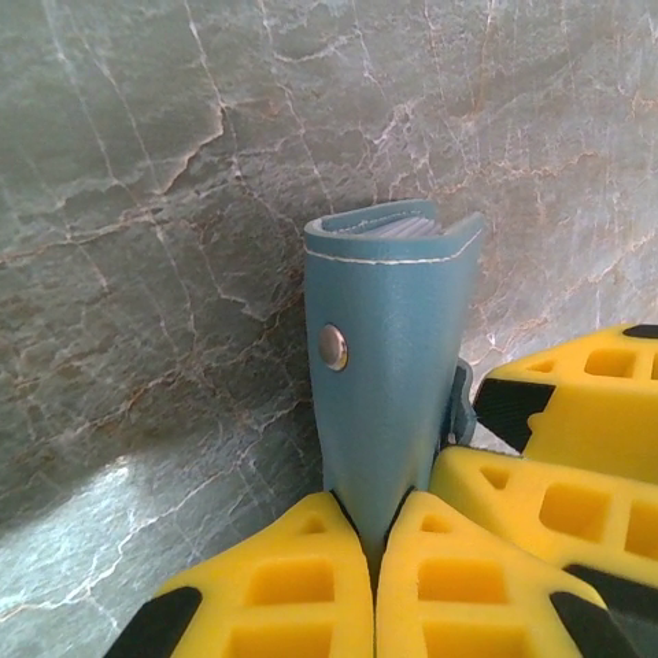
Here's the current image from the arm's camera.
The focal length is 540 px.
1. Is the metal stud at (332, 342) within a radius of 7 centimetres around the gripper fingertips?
yes
